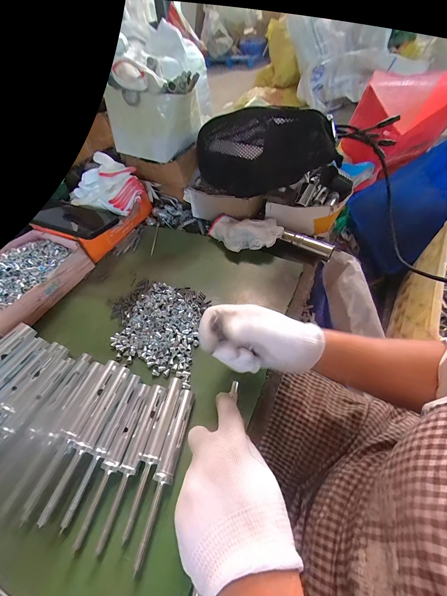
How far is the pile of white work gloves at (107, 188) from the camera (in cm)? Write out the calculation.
Opposite edges: (82, 175), (134, 206)
True span ≈ 11.8 cm
Span in pixels = sqrt((134 - 82)^2 + (206 - 175)^2) = 61 px
Focal length ≈ 240 px
Distance = focal length * true span / span in pixels = 240 * 11.8 / 61 = 46.4 cm
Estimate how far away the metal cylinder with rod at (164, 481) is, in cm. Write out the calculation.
Opposite edges: (192, 391), (133, 574)
True span ≈ 19.3 cm
Span in pixels = sqrt((192 - 133)^2 + (574 - 391)^2) = 192 px
Distance = focal length * true span / span in pixels = 240 * 19.3 / 192 = 24.1 cm
